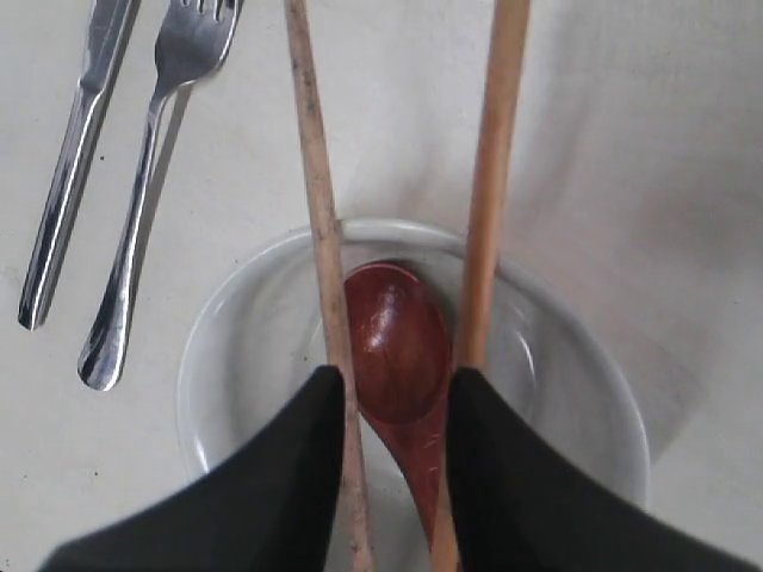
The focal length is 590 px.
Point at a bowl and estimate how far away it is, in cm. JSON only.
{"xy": [255, 346], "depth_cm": 18.8}
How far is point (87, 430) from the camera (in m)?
0.27
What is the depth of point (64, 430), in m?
0.27
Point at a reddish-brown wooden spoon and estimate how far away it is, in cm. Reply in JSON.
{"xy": [398, 330], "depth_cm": 17.3}
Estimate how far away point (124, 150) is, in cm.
22.2
